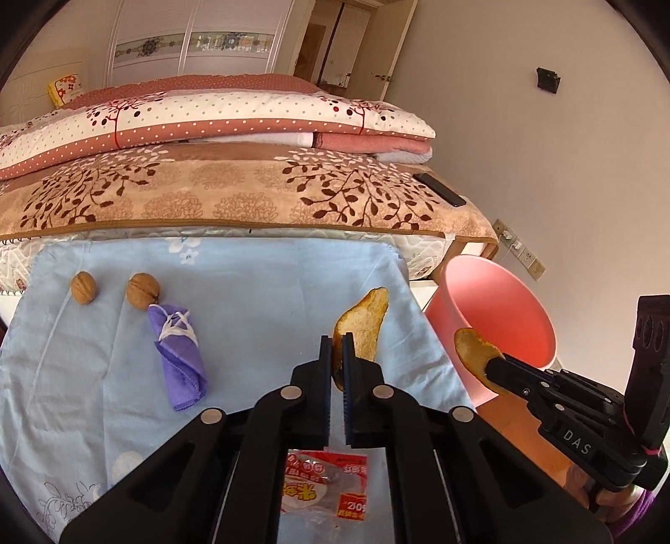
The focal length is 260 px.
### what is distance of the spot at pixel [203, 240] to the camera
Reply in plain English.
That's 28.1 cm.

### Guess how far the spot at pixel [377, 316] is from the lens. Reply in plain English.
About 15.0 cm.

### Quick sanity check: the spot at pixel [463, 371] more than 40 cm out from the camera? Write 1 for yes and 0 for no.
0

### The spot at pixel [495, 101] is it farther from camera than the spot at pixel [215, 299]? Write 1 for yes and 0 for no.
1

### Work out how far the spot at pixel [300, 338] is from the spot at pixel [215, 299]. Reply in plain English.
roughly 9.5 cm

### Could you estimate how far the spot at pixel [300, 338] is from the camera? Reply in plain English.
The camera is 24.0 cm from the spot at pixel [300, 338].

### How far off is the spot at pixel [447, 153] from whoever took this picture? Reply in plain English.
The depth is 158.9 cm.

